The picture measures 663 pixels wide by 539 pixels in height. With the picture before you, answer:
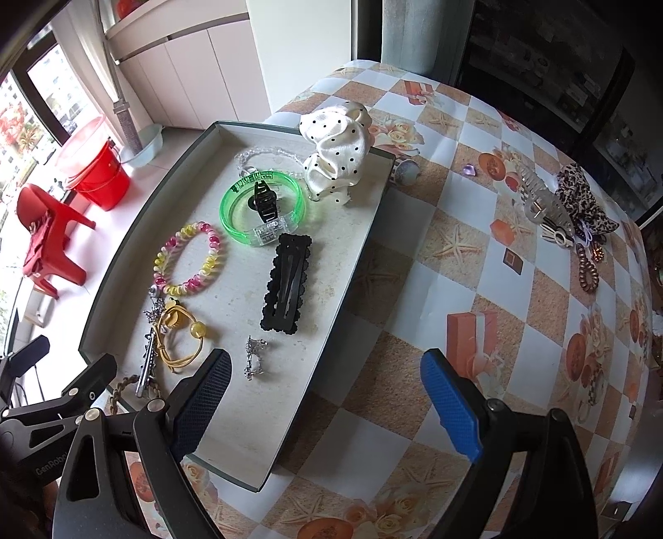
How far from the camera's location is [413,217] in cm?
22.3

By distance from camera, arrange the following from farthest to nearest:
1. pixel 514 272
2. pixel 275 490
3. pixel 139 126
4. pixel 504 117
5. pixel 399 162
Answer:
pixel 139 126 > pixel 504 117 > pixel 399 162 > pixel 514 272 > pixel 275 490

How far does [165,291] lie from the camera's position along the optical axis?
0.634 feet

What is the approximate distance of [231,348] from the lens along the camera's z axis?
185mm

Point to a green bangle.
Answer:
[232, 212]

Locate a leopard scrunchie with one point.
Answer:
(580,199)

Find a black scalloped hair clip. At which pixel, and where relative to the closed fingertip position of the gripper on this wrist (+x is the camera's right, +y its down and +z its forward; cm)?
(286, 288), offset (-3.0, -3.2, 6.4)

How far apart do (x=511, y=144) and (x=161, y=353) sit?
0.507 meters

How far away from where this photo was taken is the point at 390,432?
0.163m

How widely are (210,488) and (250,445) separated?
6.6 centimetres

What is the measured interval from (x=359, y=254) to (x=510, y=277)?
15.7cm

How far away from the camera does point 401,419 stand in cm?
16.6

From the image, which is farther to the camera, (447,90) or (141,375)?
(447,90)

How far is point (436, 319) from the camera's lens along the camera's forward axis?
19.1cm

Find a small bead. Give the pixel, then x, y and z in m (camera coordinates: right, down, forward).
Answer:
[470, 170], at (0.170, -0.132, 0.243)

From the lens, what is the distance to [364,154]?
16.4cm

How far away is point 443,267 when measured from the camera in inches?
8.08

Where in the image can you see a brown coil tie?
(587, 272)

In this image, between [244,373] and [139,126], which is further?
[139,126]

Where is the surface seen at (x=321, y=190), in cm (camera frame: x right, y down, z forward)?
(-0.3, -6.9, 18.0)

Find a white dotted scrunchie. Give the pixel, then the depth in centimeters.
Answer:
(338, 160), 16.6 centimeters

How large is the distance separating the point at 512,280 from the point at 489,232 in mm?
54

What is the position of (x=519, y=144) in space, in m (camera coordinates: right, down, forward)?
(0.305, -0.216, 0.267)
